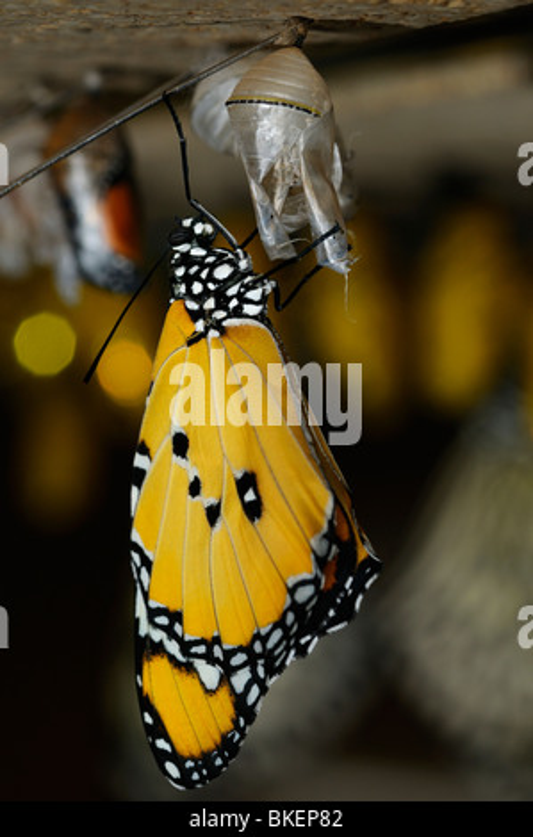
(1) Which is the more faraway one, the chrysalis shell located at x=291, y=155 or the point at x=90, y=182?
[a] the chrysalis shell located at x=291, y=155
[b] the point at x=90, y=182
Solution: [b]
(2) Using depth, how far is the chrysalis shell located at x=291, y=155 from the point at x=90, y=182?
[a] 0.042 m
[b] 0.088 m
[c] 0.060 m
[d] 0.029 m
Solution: [a]
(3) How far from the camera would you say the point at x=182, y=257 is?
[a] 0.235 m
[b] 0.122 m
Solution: [b]
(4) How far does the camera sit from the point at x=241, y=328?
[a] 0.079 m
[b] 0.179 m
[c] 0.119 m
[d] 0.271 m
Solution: [c]
